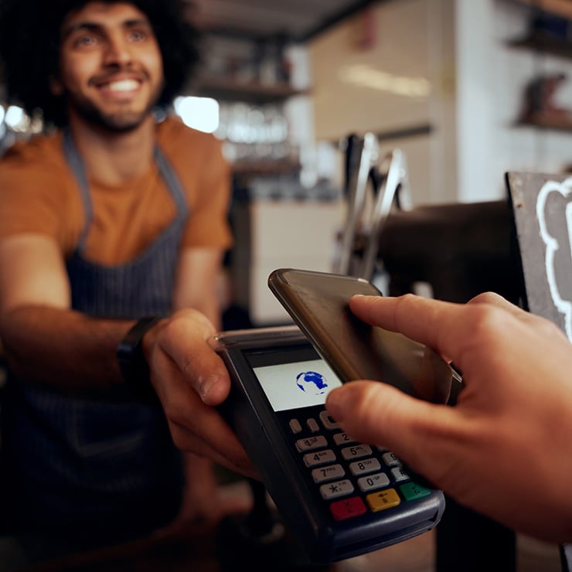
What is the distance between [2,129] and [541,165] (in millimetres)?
2861

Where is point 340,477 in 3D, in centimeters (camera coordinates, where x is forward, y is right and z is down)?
(31, 3, 10)

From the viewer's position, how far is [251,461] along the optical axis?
0.32 metres

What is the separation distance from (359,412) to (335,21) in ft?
11.5

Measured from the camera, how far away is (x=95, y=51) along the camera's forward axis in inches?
41.0

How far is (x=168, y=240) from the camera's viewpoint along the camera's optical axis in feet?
3.73

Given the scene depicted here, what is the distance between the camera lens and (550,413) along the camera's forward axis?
222 millimetres

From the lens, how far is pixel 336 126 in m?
3.48

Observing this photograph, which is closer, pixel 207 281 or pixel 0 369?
pixel 207 281

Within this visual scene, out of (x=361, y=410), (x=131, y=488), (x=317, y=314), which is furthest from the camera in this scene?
(x=131, y=488)

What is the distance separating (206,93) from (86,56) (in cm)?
225

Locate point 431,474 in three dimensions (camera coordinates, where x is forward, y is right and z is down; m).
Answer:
(0.24, 0.06, 0.08)

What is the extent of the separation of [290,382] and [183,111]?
303 centimetres

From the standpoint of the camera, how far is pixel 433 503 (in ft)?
1.03

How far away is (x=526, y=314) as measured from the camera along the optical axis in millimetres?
275

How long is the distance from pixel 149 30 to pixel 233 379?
98cm

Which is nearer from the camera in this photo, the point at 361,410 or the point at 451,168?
the point at 361,410

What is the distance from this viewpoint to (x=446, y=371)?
0.29 meters

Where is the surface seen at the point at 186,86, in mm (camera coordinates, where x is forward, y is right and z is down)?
(1663, -285, -574)

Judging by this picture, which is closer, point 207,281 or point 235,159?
point 207,281

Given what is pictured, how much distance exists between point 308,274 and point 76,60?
34.9 inches

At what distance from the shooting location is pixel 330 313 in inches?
11.9

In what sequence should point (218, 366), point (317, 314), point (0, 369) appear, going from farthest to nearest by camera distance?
point (0, 369) → point (218, 366) → point (317, 314)
